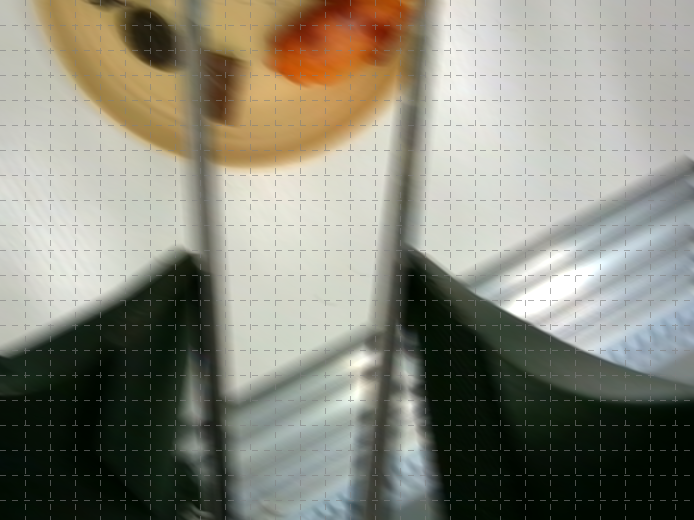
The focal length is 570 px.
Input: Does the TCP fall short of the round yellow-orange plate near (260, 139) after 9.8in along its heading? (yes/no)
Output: No.
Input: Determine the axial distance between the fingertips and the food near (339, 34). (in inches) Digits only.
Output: 6.6
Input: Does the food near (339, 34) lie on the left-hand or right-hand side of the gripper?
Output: right
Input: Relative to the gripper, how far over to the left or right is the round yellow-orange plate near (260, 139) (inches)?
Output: left 0.9
